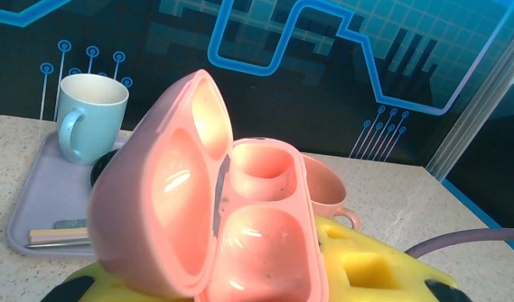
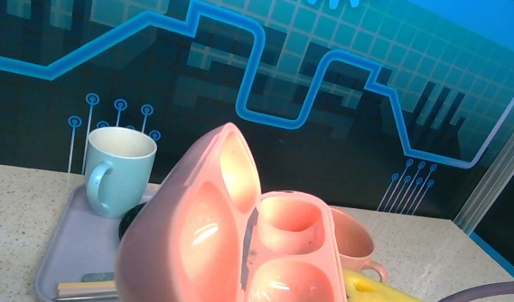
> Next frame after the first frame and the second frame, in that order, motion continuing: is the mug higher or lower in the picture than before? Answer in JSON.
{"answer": "lower"}
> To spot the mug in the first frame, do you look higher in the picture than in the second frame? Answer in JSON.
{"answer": "yes"}
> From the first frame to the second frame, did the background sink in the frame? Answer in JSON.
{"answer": "yes"}
